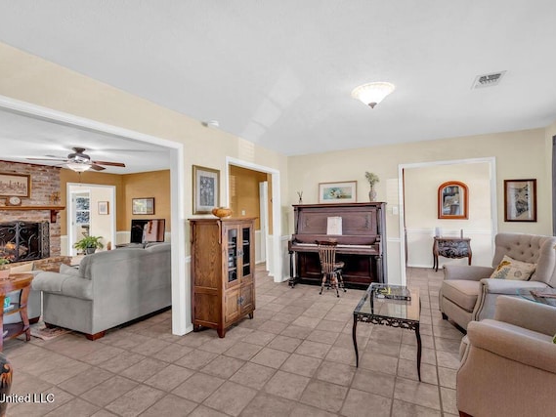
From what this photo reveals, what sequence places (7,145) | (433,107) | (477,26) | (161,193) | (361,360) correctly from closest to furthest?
(477,26) → (361,360) → (433,107) → (7,145) → (161,193)

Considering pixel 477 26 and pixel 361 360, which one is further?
pixel 361 360

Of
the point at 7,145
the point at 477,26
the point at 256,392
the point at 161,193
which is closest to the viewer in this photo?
the point at 477,26

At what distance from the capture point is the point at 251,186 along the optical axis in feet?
23.3

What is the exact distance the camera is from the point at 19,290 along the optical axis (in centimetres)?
310

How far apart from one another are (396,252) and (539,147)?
2519mm

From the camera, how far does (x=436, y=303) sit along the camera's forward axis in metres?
4.04

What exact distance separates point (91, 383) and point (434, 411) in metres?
2.56

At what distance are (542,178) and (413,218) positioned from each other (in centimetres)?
266

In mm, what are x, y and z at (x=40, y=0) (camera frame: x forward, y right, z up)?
(1527, -1267, 1110)

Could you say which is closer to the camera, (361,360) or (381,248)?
(361,360)

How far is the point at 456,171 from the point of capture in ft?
20.1

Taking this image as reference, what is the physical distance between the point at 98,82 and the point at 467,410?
3614 millimetres

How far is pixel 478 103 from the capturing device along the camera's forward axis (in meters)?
3.08

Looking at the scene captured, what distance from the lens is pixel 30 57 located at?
2.05 m

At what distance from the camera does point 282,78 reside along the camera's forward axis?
8.02ft

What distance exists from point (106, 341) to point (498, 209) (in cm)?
549

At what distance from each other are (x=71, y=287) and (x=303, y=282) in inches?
140

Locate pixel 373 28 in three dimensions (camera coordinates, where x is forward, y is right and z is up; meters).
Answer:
(1.78, 0.60, 1.12)

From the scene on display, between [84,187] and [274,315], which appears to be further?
[84,187]

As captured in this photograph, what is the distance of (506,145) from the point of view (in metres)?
4.25

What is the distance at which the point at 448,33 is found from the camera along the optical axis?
184cm

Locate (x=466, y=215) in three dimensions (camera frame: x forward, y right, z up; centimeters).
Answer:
(607, 403, -15)
